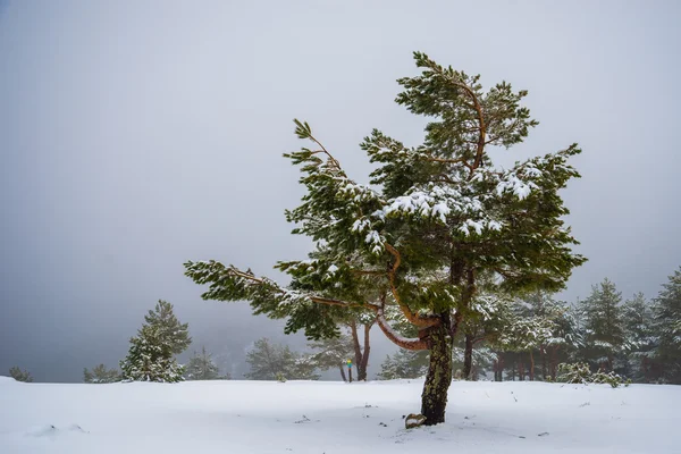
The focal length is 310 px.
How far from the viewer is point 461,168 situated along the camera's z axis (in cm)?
926

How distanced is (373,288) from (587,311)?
129 ft

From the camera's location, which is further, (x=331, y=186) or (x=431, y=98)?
(x=431, y=98)

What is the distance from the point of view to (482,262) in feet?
25.4

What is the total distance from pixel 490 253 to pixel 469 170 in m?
2.93

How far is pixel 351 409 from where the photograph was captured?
9.82 m

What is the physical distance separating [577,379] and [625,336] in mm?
26989

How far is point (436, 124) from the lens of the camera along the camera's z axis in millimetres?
8883

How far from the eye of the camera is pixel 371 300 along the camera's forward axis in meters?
9.36

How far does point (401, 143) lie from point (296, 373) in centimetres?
4834

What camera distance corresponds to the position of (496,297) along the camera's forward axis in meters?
15.6

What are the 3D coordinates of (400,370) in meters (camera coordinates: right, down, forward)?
(8.06, 19.42, 42.34)

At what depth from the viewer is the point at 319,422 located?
7773mm

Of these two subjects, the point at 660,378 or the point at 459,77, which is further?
the point at 660,378

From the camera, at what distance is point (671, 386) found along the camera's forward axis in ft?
45.6

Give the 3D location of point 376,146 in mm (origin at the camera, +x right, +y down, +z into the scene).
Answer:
(853, -1910, 7473)

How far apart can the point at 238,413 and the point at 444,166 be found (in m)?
8.85

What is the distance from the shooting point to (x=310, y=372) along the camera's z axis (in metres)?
48.5

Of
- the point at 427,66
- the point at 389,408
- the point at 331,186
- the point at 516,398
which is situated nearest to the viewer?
the point at 331,186

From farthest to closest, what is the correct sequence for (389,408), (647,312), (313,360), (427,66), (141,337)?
1. (647,312)
2. (313,360)
3. (141,337)
4. (389,408)
5. (427,66)

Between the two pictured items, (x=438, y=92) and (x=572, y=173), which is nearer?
(x=572, y=173)

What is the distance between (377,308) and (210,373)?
56.1m

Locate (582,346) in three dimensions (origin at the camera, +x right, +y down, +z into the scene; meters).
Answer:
(27.87, 13.77, 36.00)
